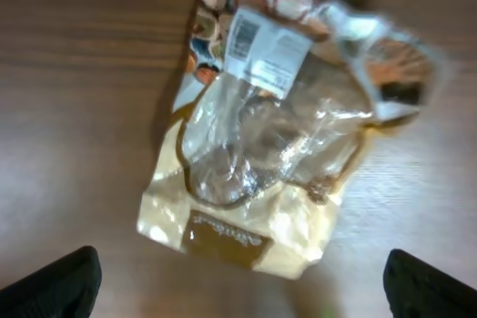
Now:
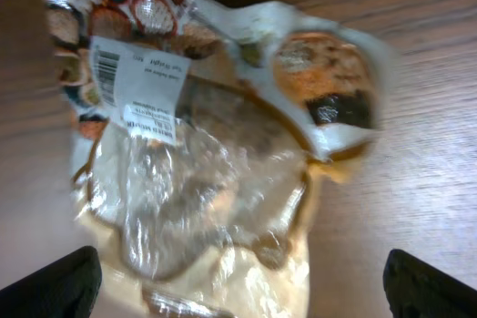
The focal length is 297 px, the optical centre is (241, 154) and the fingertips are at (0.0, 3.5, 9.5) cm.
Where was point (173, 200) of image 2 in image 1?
[260, 140]
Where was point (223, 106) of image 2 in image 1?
[328, 76]
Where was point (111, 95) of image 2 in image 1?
[244, 52]
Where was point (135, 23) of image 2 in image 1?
[271, 8]
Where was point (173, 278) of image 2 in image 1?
[236, 205]
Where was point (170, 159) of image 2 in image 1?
[272, 108]
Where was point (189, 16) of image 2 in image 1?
[317, 14]
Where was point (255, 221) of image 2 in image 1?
[317, 164]
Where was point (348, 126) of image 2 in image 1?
[403, 104]
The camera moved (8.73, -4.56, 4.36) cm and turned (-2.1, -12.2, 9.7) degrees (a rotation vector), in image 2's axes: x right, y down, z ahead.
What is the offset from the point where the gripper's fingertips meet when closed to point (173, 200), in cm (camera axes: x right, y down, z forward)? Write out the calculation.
Match in image 1: (260, 140)
Lens distortion: small
With the camera's turn undone = (260, 140) rotated by (2.1, 12.2, -9.7) degrees = (321, 120)
Parallax in x = 321 - 173 = 148 px
Pixels from centre = 321 - 241 = 80 px
Depth = (focal length * move right - pixels from centre * move ahead) / parallax = (297 * 8.73 - 80 * 4.36) / 148 = (2592.81 - 348.8) / 148 = 2244.01 / 148 = 15.2 cm
Right of the camera = (x - centre x) * depth / focal length = (173 - 241) * 15.2 / 297 = -3.5 cm
Down from the camera = (y - centre y) * depth / focal length = (200 - 154) * 15.2 / 297 = 2.4 cm
From the fingertips = (right, down, depth) - fingertips = (-3.5, 2.4, 15.2) - (0.0, 3.5, 9.5) = (-3.5, -1.1, 5.7) cm
Between the fingers? no
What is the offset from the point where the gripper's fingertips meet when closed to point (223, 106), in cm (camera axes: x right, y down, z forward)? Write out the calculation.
Match in image 1: (328, 76)
Lens distortion: small
With the camera's turn undone = (328, 76) rotated by (2.1, 12.2, -9.7) degrees = (386, 36)
Parallax in x = 386 - 223 = 163 px
Pixels from centre = 386 - 241 = 145 px
Depth = (focal length * move right - pixels from centre * move ahead) / parallax = (297 * 8.73 - 145 * 4.36) / 163 = (2592.81 - 632.2) / 163 = 1960.61 / 163 = 12.0 cm
Right of the camera = (x - centre x) * depth / focal length = (223 - 241) * 12.0 / 297 = -0.7 cm
Down from the camera = (y - centre y) * depth / focal length = (106 - 154) * 12.0 / 297 = -1.9 cm
From the fingertips = (right, down, depth) - fingertips = (-0.7, -1.9, 12.0) - (0.0, 3.5, 9.5) = (-0.7, -5.4, 2.5) cm
Between the fingers? no
